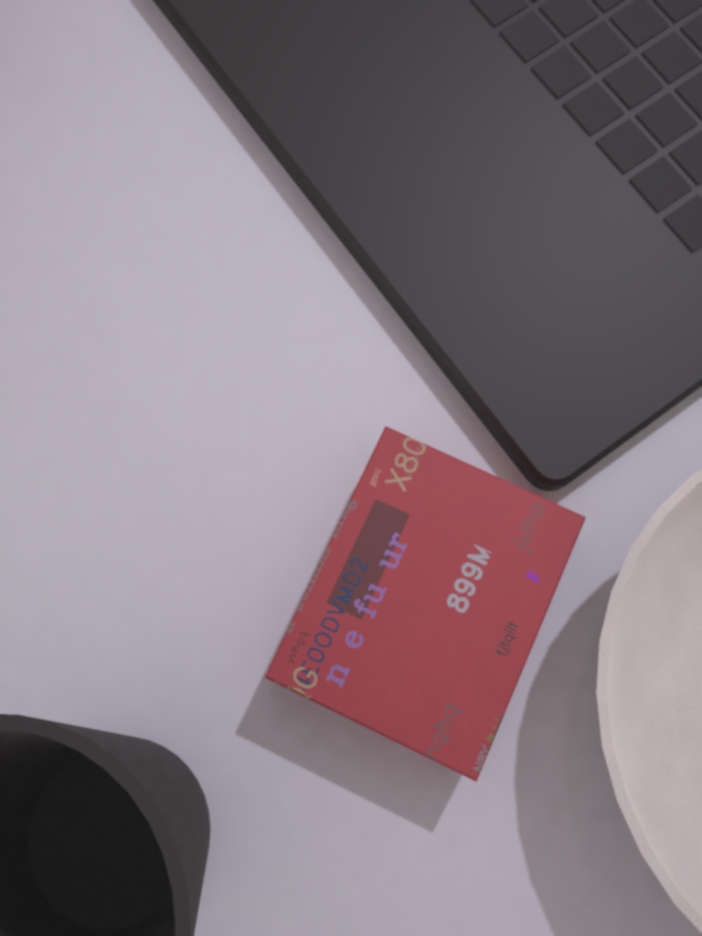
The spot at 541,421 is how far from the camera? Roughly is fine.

11 inches

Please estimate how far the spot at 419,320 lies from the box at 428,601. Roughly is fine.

4 inches

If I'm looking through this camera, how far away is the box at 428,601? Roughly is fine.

10 inches

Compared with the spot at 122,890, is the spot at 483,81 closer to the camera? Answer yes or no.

no

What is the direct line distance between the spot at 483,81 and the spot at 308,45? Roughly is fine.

3 inches

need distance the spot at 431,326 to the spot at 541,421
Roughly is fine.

2 inches

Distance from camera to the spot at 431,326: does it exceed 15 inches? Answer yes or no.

no

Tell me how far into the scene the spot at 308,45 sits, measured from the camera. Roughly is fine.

12 inches

